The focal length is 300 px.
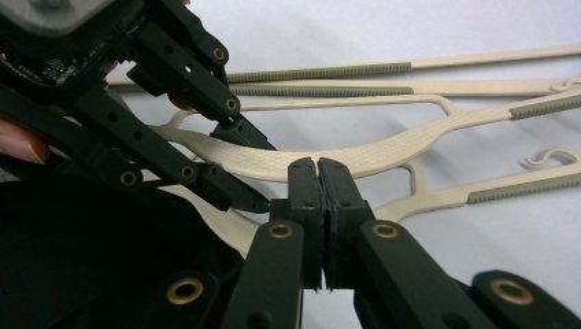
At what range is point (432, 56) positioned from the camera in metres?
0.217

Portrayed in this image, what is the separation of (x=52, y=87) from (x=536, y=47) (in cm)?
28.4

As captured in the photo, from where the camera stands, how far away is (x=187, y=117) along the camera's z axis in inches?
8.44

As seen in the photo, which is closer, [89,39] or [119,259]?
[89,39]

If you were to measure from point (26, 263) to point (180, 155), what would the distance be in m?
0.138

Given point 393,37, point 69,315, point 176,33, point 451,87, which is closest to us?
point 176,33

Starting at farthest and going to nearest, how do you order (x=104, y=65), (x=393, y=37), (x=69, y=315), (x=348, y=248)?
(x=393, y=37) → (x=69, y=315) → (x=104, y=65) → (x=348, y=248)

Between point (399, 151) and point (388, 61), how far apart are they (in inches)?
5.39

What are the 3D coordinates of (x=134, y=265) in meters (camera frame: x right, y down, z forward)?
(-0.112, 0.073, 0.213)

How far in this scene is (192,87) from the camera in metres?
0.128

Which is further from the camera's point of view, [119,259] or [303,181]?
[119,259]

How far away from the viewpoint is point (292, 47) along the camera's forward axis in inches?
9.18

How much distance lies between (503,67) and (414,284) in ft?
0.723

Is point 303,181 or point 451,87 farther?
point 451,87

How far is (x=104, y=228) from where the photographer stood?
0.742ft

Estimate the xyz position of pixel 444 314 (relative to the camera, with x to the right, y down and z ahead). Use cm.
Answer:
(2.4, 2.4, 4.7)

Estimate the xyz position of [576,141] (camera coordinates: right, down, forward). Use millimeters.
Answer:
(175, -14, 181)

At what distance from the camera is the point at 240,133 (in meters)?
0.139

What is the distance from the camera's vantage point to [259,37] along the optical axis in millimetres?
240

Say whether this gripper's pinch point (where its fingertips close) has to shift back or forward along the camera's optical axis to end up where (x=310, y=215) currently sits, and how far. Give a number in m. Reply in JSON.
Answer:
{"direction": "back", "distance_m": 0.036}

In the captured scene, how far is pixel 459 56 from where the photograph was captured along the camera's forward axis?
0.704 feet

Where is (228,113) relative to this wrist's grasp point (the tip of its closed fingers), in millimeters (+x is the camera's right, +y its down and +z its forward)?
(-37, -30, 23)

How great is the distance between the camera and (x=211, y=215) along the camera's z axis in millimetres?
176

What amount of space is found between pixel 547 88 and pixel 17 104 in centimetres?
27.2

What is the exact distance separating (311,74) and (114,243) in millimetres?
191

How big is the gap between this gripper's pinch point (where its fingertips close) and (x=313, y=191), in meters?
0.028

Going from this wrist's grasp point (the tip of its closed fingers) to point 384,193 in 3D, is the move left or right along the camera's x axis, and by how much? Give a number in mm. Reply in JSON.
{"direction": "right", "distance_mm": 48}
